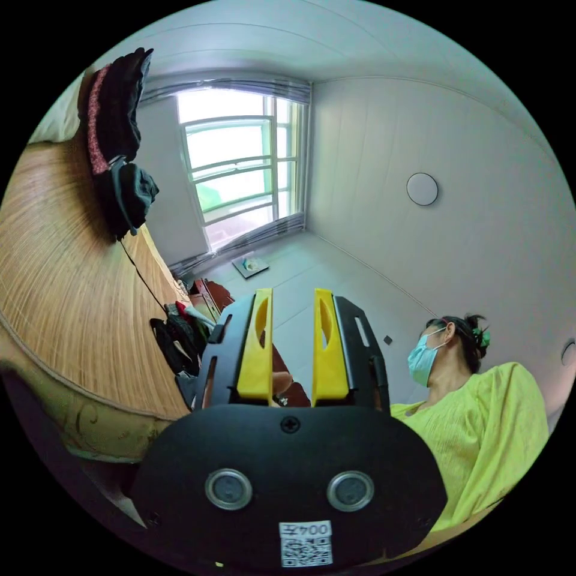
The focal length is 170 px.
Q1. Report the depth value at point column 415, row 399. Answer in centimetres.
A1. 181.8 centimetres or so.

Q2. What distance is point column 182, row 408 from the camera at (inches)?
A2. It's 21.0 inches away.

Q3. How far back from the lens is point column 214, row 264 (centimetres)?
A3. Close to 351.7 centimetres.

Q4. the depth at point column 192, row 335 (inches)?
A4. I'd say 43.3 inches.

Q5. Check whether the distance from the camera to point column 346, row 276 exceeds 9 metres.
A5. no

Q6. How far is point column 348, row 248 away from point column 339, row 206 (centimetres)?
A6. Best guess: 102.2 centimetres.

